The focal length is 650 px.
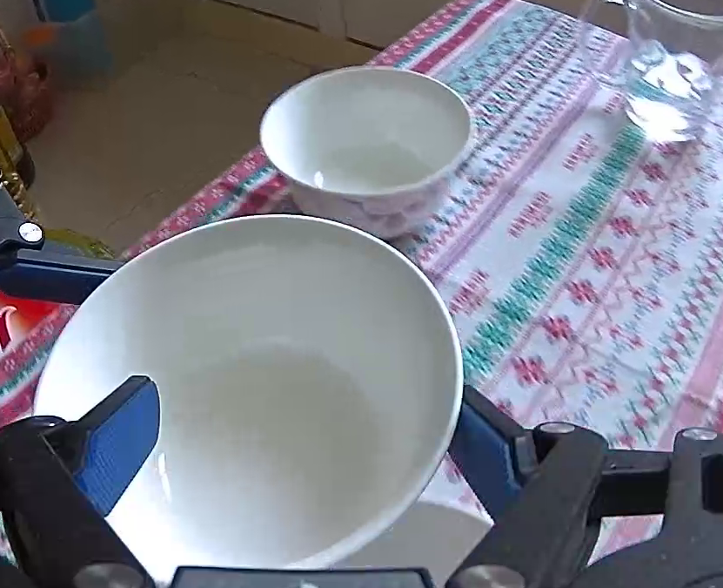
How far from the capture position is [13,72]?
119.2 centimetres

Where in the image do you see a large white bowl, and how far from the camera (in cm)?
[272, 387], 17.0 cm

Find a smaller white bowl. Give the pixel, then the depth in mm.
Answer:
(368,143), 371 mm

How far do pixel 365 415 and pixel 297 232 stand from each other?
1.95 inches

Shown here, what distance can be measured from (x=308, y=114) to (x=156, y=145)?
1.046 m

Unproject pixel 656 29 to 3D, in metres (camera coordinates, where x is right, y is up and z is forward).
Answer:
(0.181, 0.154, 0.338)

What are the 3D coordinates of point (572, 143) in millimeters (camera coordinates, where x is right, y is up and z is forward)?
(136, 93, 391)

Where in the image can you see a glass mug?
[681, 47]

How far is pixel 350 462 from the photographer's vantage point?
6.12 inches

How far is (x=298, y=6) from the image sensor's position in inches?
52.43

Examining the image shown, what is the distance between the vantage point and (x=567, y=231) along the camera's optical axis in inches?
13.54

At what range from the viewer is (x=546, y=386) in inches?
11.23

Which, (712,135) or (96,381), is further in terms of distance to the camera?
(712,135)

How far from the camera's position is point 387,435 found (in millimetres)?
153

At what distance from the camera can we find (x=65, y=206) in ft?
3.926

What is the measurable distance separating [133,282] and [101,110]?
1.412 m

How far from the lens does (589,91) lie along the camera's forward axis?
16.74 inches

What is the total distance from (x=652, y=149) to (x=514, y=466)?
345 millimetres

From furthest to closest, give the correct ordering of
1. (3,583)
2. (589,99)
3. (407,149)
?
(589,99), (407,149), (3,583)

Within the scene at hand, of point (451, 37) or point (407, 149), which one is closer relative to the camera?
point (407, 149)
